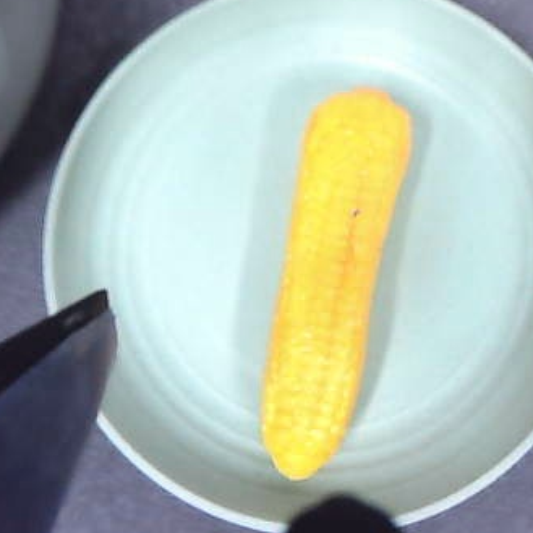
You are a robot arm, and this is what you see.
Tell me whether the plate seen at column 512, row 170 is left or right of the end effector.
With the gripper as reference, the plate seen at column 512, row 170 sits to the right.
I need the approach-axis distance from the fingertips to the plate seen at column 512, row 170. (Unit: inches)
The fingertips would draw level with the plate seen at column 512, row 170 after a forward move of 5.8in.
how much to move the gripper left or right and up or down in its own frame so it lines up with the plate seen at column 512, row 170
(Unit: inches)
To center the plate seen at column 512, row 170 on the tool axis, the gripper moves 2.8in to the right and 1.2in down.
